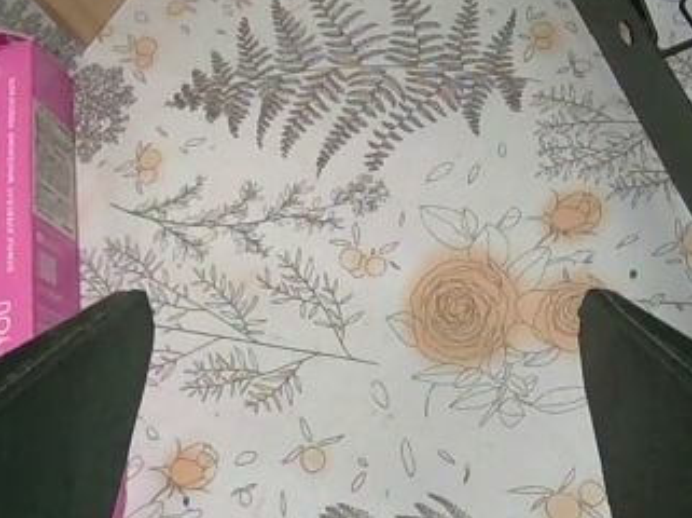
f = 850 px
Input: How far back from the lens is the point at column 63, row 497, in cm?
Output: 11.1 centimetres
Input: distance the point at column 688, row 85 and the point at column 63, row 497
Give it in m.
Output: 0.289 metres
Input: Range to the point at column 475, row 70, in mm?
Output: 349 millimetres
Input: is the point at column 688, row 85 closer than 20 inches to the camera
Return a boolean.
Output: True
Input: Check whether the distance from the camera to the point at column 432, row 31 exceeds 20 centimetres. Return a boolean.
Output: True
